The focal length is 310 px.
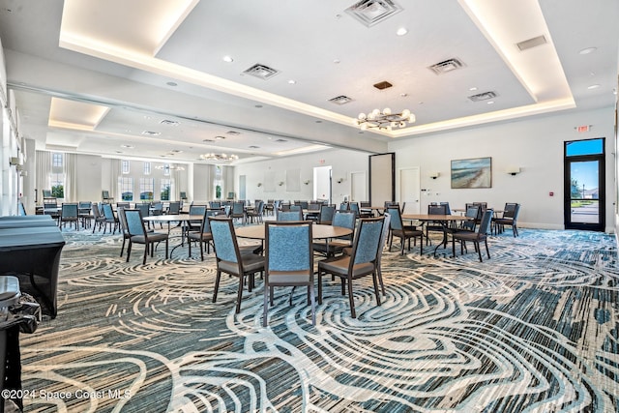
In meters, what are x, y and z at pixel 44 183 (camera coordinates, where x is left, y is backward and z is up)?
(13.30, -15.48, 1.16)

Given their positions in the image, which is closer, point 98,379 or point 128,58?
point 98,379

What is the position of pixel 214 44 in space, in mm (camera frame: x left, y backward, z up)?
(1523, -4938, 2597)

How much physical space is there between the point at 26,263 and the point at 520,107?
35.8 feet

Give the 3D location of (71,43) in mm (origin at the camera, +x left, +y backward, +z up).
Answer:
(3699, -4793, 2536)

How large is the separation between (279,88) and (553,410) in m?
6.88

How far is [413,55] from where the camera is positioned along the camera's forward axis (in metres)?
5.36

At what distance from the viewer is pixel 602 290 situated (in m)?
3.50

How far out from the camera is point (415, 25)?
175 inches

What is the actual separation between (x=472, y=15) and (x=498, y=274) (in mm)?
3584

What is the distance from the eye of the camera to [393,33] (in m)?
4.63

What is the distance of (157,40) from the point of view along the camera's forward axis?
196 inches

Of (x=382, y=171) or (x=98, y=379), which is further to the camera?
(x=382, y=171)

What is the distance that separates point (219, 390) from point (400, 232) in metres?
4.46

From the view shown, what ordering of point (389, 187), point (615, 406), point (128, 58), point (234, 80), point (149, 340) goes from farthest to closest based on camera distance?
point (389, 187) → point (234, 80) → point (128, 58) → point (149, 340) → point (615, 406)

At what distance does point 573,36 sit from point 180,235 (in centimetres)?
909

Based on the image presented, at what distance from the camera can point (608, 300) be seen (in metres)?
3.18

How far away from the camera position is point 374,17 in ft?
13.9

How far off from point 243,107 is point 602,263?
7785 millimetres

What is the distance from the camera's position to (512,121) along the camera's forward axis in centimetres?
947

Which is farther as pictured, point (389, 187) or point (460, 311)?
point (389, 187)

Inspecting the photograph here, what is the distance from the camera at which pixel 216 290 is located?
3.21m

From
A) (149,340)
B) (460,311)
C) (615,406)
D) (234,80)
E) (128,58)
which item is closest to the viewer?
(615,406)
